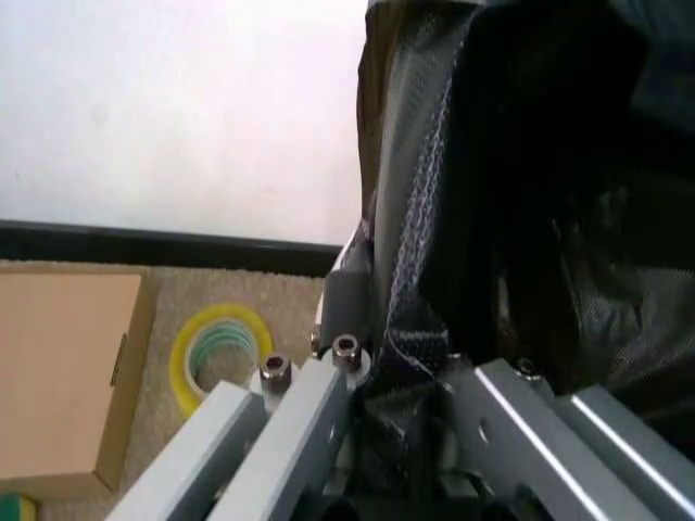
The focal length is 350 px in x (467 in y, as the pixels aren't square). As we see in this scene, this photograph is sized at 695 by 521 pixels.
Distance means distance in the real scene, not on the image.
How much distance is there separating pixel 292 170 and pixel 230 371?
0.702 feet

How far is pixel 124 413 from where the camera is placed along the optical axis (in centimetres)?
39.4

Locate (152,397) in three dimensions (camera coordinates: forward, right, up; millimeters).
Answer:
(433, -239, -125)

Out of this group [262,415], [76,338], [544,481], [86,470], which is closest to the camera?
[544,481]

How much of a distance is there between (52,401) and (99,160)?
20.8cm

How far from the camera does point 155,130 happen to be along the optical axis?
400mm

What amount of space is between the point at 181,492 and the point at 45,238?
1.857 ft

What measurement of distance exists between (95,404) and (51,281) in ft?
0.478

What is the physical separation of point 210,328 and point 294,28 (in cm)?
28.7

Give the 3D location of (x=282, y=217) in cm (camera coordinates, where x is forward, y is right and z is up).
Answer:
(49.7, -8.8, 4.8)

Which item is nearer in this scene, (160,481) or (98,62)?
(160,481)

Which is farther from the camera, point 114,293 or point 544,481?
point 114,293

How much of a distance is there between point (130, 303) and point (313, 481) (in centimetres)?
43.6

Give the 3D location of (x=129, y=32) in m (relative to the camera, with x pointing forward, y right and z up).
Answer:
(0.338, -0.210, 0.168)

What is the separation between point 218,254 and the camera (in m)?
0.523

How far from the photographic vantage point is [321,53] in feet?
1.200

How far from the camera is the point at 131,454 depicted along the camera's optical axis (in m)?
0.398

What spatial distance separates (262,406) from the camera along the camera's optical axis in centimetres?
8.5

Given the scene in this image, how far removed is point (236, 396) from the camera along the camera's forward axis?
3.14 inches

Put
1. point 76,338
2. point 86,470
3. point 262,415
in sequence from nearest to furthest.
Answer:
point 262,415, point 86,470, point 76,338

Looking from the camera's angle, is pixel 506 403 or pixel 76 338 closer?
pixel 506 403

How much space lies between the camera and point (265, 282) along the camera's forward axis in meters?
0.543

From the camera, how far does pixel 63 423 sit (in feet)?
1.107
